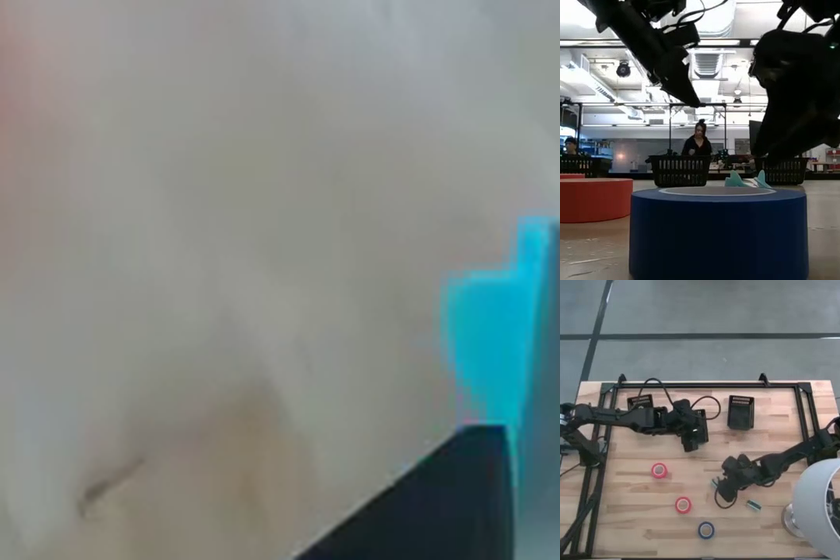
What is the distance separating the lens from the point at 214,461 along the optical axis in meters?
0.178

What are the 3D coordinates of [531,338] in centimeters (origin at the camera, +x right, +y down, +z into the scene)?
(2.7, 0.6, 13.6)

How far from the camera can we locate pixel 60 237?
201 millimetres

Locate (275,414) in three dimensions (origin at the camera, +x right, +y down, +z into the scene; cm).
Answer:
(0.0, 1.8, 17.4)

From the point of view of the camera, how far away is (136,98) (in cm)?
20.1

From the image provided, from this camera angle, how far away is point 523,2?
170 mm

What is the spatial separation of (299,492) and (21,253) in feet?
0.201

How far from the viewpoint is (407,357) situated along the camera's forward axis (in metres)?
0.166

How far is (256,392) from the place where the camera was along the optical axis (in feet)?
0.580

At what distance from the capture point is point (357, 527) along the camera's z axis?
0.286 feet

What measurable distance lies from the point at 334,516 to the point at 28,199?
0.073m

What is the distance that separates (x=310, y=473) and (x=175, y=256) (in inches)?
1.55

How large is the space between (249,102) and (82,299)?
37 mm

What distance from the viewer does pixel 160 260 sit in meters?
0.191

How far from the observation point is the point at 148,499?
181mm

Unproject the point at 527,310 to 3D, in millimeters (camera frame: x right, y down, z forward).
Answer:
(27, 3, 136)
